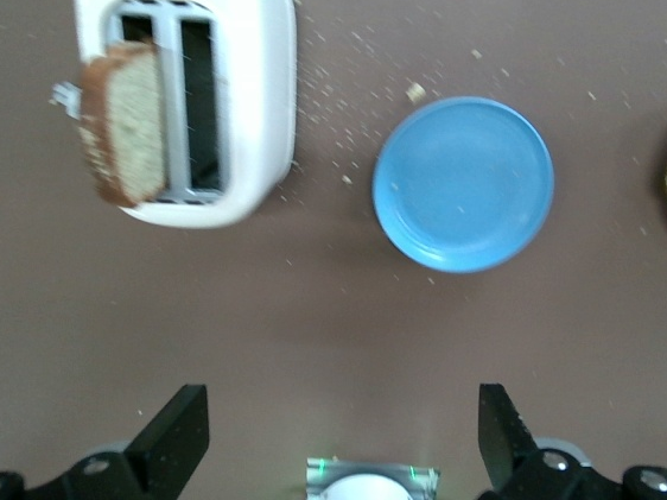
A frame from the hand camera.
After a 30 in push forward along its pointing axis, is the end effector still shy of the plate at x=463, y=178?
no

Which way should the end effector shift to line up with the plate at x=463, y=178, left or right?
right

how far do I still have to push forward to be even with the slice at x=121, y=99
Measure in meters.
0.138 m

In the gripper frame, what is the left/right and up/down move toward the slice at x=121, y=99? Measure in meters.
0.151 m left and 0.128 m up

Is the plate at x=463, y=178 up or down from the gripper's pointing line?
up

